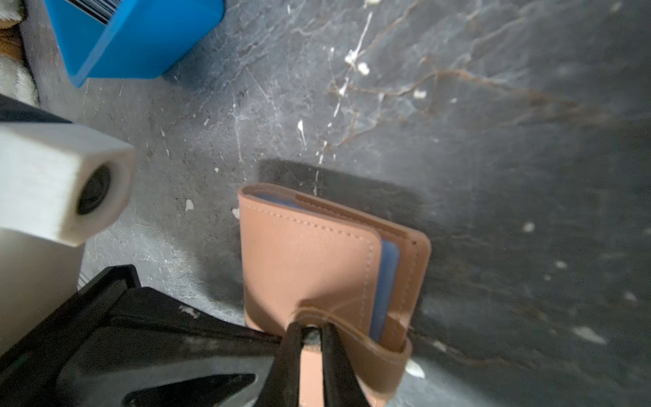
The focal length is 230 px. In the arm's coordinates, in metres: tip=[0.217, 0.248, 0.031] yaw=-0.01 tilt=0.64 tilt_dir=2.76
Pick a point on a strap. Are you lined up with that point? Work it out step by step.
Strap: pixel (373, 348)
Spot straight below the gripper: (309, 334)
Offset right in the image ≈ 0.026 m
Offset up in the image ≈ 0.003 m
Image right, in the arm's axes = (cos(yaw), sin(yaw)) = (cos(-0.01), sin(-0.01)) = (1.000, -0.010)
Image up, in the arm's axes = (-sin(yaw), cos(yaw)) = (0.010, 1.000)
Move = offset right * image right + offset up * image up = 0.026 * (1.000, -0.010) + 0.003 * (0.010, 1.000) = (0.026, 0.003) m
New position = tip + move = (0.217, 0.248) + (0.026, 0.003) = (0.243, 0.251) m
Length of the move = sqrt(0.026^2 + 0.003^2) = 0.026 m
Lined up (within 0.02 m)? 0.026 >= 0.02, so no
